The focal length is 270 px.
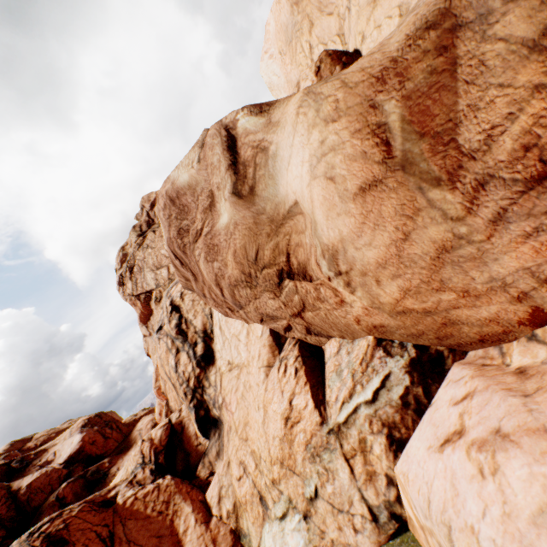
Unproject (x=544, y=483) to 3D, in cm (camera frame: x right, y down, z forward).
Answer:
(334, 259, 337)

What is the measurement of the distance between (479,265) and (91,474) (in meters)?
54.0

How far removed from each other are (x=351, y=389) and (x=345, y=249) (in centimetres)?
385

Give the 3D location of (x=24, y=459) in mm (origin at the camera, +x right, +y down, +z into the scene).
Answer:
(-40480, 30204, 44438)

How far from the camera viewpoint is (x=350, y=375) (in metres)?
7.61

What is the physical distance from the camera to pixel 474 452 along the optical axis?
4.50 metres

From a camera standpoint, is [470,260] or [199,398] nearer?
[470,260]

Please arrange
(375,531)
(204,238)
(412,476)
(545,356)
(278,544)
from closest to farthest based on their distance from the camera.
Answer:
(545,356), (412,476), (375,531), (278,544), (204,238)

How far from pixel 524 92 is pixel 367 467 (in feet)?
26.8

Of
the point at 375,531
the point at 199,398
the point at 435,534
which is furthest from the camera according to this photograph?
the point at 199,398

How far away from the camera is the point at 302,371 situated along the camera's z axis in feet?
28.9

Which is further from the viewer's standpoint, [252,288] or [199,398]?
[199,398]

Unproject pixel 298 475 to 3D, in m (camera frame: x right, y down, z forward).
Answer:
(0.72, 5.80, 7.85)

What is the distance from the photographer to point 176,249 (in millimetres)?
13344

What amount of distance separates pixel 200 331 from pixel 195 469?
6482 mm

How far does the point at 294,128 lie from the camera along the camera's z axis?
267 inches

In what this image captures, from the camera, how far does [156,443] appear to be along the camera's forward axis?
543 inches

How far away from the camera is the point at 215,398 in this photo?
13.3 m

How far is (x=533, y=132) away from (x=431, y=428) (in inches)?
231

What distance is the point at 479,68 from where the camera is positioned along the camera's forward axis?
5.06m

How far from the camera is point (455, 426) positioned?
5.24 metres

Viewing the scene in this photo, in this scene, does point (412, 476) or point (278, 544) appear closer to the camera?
point (412, 476)

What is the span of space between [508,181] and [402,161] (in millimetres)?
1684
